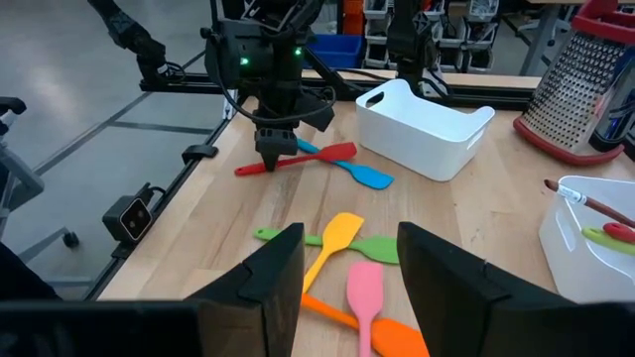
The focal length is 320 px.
If a torch held at the camera lights two identical objects, which ends up lit more weakly, the pink blade at <364, 287> or the red utensil at <340, 152>?
the red utensil
With depth measured from the camera, does `depth(the red utensil at <340, 152>) > depth(the pink blade at <364, 287>)` hold?
yes
If the picture were flipped upside down, would the green spoon at <378, 247> be below the red utensil at <340, 152>?
no
If a plan requires the green spoon at <378, 247> to be right of the gripper in the camera view, is that requirement met?
yes
